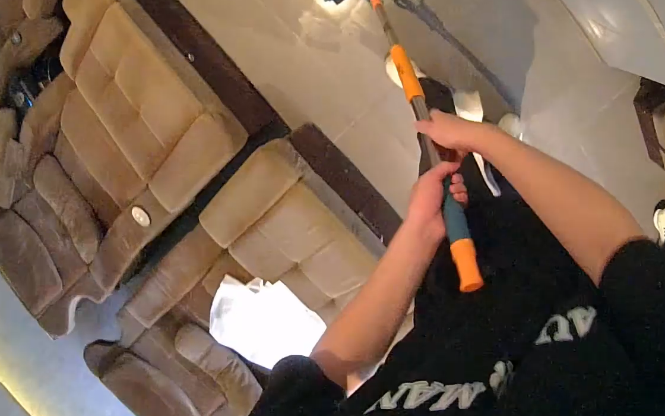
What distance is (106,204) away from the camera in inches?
57.45

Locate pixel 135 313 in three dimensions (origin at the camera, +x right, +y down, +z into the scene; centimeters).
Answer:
(-99.8, 55.8, 163.1)

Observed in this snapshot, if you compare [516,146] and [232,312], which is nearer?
[516,146]

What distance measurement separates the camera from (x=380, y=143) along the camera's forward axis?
1501 millimetres

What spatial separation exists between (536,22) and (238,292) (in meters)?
1.523

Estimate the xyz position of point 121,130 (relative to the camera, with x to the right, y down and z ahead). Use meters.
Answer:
(-0.835, -0.303, 1.259)

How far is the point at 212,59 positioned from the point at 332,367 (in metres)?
1.325

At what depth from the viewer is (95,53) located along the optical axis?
1127 mm

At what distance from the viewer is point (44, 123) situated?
1.373 meters

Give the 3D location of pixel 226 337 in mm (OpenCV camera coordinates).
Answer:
(-461, 579, 1508)

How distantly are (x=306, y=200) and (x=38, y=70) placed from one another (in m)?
1.542

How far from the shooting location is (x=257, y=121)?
125.2 cm

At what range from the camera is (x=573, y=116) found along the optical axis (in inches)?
45.59

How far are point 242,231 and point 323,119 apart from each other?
56.7cm

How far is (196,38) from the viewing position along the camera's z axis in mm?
1366

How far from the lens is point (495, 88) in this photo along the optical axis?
1220 millimetres

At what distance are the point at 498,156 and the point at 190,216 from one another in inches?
47.87

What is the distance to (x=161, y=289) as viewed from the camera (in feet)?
5.067

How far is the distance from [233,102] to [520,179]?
1097mm

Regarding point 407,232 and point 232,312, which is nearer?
point 407,232
